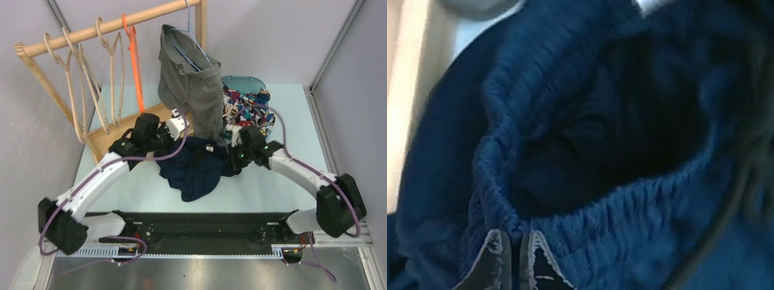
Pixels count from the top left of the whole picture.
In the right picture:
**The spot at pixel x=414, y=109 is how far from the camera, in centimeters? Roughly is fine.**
Close to 30 cm.

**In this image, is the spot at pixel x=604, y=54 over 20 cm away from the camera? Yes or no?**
yes

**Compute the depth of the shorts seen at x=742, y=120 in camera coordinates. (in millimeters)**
About 278 mm from the camera.

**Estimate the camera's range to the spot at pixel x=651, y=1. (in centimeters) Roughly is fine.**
The spot at pixel x=651, y=1 sits about 28 cm away.

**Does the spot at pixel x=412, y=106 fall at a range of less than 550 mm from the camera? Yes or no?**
yes

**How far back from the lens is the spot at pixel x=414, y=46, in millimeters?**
Roughly 302 mm from the viewpoint.

